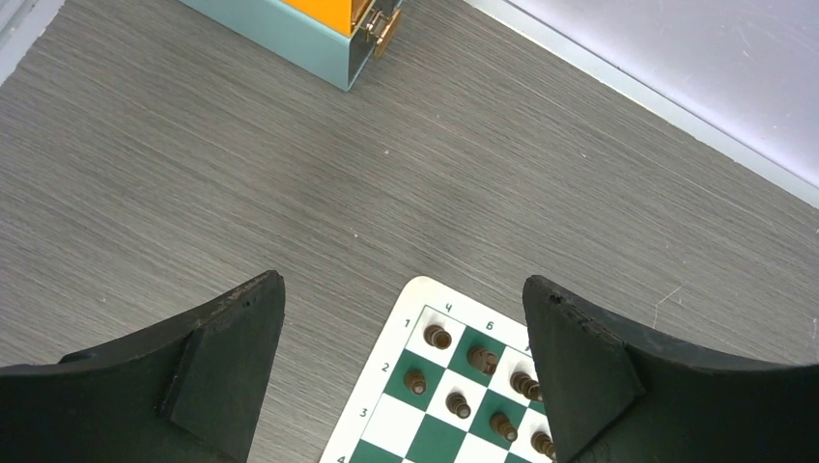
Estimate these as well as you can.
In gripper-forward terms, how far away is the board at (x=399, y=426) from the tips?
0.4 in.

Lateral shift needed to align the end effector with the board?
Left by 0.2 in.

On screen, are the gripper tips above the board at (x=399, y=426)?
Yes.

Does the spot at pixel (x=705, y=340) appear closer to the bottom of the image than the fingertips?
Yes.

